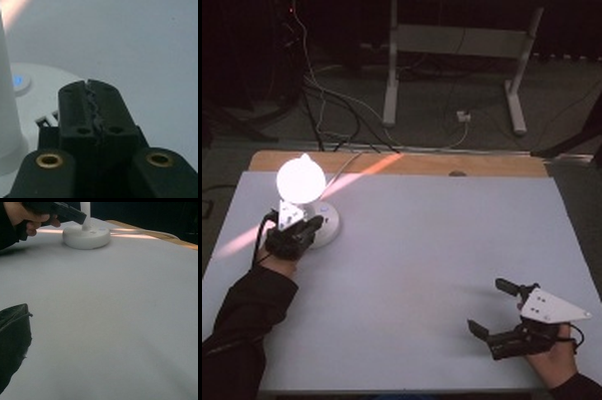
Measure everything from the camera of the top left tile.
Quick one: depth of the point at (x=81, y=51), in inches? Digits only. 9.0
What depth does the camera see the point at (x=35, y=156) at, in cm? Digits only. 7.3
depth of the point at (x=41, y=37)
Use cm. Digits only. 23.7
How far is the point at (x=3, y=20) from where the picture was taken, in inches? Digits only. 9.9
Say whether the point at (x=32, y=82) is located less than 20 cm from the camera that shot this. yes
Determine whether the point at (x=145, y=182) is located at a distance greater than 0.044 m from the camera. yes
